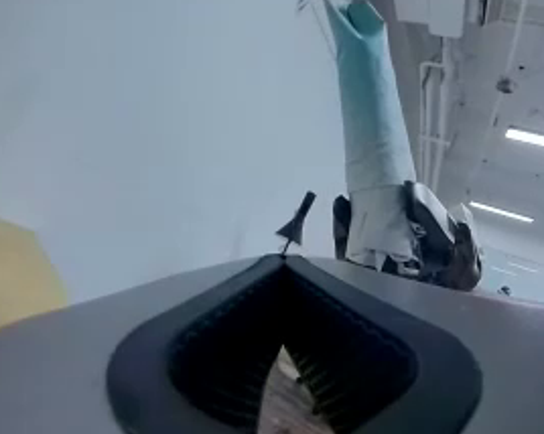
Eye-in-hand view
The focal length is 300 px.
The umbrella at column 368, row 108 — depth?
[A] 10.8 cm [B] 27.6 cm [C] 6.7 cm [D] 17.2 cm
B
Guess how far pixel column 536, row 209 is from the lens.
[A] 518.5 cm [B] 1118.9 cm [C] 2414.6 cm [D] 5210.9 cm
A
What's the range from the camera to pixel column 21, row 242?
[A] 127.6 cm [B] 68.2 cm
B
